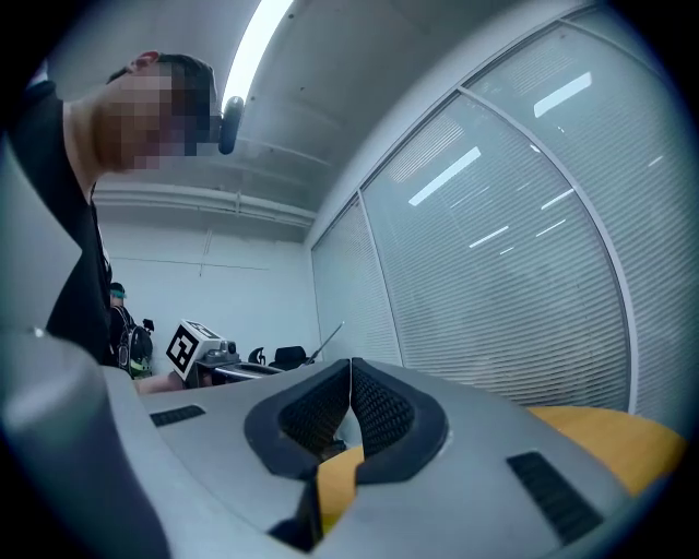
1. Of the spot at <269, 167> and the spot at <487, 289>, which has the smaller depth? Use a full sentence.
Of the spot at <269, 167> and the spot at <487, 289>, the camera is closer to the spot at <487, 289>.
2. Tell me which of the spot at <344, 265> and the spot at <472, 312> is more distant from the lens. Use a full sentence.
Between the spot at <344, 265> and the spot at <472, 312>, the more distant from the lens is the spot at <344, 265>.
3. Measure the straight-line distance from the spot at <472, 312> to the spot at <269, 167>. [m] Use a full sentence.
From the spot at <472, 312> to the spot at <269, 167> it is 2.67 m.
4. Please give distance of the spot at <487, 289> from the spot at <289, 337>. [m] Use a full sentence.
Going straight from the spot at <487, 289> to the spot at <289, 337> covers 1.90 m.
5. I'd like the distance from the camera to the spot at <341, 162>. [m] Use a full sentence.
Along the camera's viewing axis, the spot at <341, 162> is 1.67 m out.
